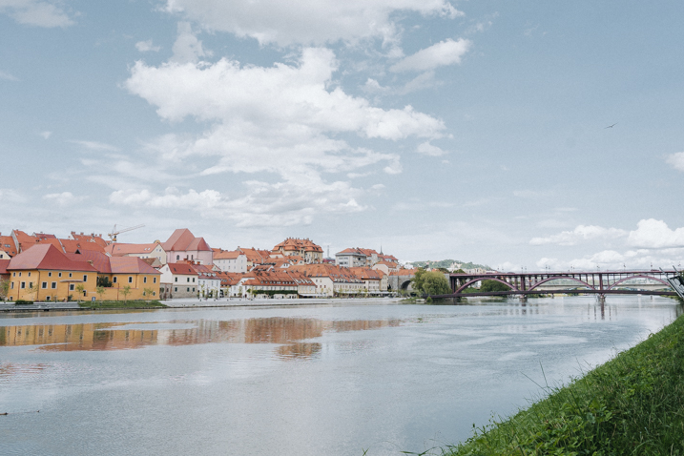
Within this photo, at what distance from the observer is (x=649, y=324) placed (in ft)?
108

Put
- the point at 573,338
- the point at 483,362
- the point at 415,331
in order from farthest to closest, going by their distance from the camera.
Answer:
the point at 415,331 → the point at 573,338 → the point at 483,362

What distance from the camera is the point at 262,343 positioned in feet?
78.0

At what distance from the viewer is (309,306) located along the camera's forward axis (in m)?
80.1

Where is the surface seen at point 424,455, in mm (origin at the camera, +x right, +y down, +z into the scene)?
(1098, 2972, 7539)

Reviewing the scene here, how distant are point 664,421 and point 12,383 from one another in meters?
13.6

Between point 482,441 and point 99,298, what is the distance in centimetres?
7876

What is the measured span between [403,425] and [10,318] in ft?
144

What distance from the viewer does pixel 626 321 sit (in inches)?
1541

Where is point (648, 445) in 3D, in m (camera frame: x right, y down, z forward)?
(2.54, 1.79, 4.68)

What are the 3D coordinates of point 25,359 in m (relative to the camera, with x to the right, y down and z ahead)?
(-10.00, 4.11, 18.45)

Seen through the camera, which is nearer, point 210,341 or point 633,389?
point 633,389

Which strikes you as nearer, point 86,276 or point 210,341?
point 210,341

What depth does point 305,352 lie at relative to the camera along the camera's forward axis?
20249 millimetres

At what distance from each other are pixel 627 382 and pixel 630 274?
77.2 m

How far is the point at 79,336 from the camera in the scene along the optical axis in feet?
93.0

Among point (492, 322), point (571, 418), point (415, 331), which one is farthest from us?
point (492, 322)

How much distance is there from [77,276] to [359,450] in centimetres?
7539

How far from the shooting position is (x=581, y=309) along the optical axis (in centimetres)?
6378

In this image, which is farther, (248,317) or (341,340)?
(248,317)

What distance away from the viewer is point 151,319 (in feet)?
152

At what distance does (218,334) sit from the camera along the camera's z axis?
2931cm

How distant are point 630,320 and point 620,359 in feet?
109
